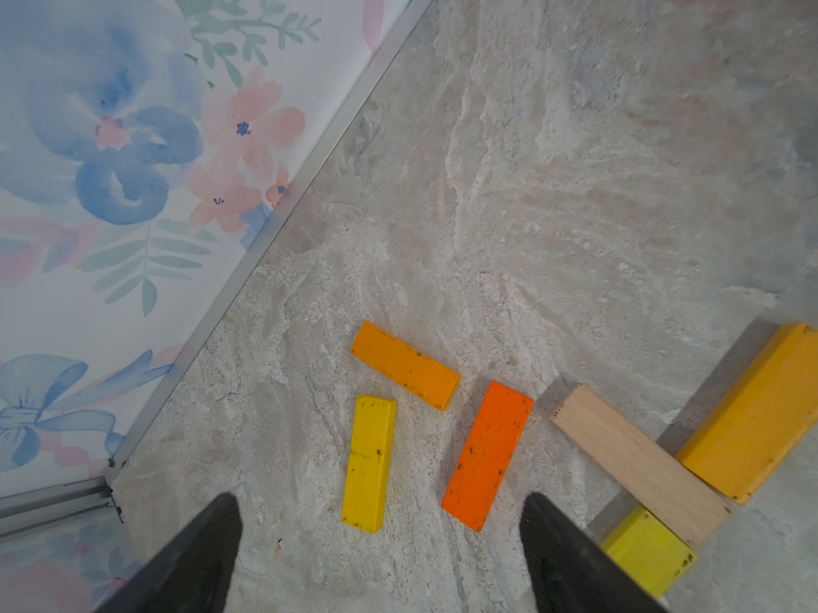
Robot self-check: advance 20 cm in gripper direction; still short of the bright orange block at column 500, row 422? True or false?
false
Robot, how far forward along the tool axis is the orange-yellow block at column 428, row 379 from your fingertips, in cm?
14.0
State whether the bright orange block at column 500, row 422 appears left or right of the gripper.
right
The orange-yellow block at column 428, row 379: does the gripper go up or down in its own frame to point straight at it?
down
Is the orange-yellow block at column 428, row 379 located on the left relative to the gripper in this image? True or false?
false
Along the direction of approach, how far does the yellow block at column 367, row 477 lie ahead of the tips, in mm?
115
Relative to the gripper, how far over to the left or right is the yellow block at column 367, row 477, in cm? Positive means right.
-1.2
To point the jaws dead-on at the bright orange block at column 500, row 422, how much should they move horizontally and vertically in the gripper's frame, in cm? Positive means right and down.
7.7, 7.5
